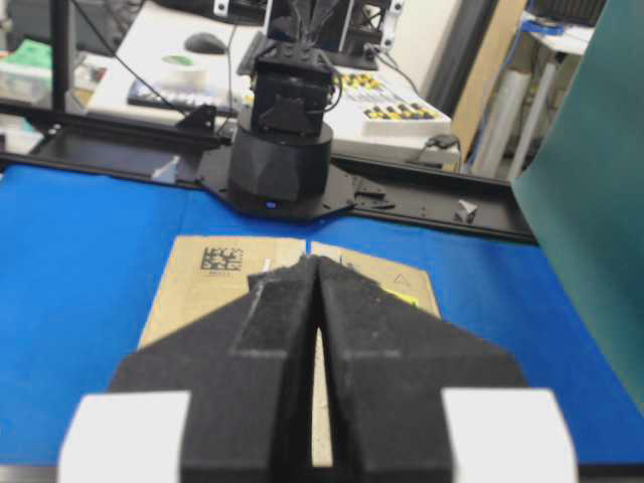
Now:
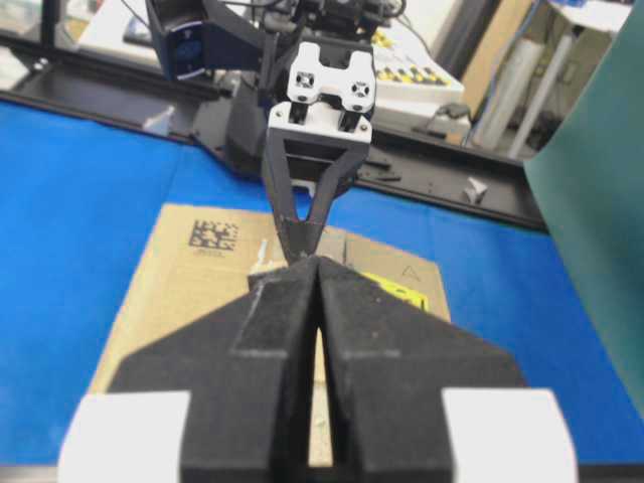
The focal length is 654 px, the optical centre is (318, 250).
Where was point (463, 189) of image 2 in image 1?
[455, 211]
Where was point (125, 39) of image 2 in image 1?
[129, 101]
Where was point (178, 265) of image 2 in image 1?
[192, 286]
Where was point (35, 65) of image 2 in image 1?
[50, 131]
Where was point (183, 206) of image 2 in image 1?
[193, 237]
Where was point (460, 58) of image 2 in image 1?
[451, 93]
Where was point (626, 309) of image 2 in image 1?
[613, 305]
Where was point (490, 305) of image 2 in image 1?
[486, 312]
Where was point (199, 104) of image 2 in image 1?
[202, 153]
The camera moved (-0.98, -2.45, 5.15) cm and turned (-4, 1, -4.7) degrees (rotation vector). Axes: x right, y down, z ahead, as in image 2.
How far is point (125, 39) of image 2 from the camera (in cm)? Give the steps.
In image 1: (129, 101)
Lens distortion: small
Without the rotation = (129, 101) rotated by (4, -1, 4.7) degrees = (128, 35)
Parallax in y = 35 - 39 = -4 px, too small to triangulate
Depth by eye: about 103.1 cm
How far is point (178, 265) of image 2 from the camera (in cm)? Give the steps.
In image 1: (192, 286)
Lens distortion: small
Without the rotation = (192, 286) rotated by (4, -1, 4.7) degrees = (180, 229)
Parallax in y = 229 - 265 = -36 px
Pixels from centre = 229 - 250 = -21 px
Depth = (focal length * move down - pixels from centre * move ahead) / parallax = (654 * (-2.45) - (-21) * 5.15) / (-36) = (-1602.3 - (-108.15)) / (-36) = -1494.15 / (-36) = 41.5 cm
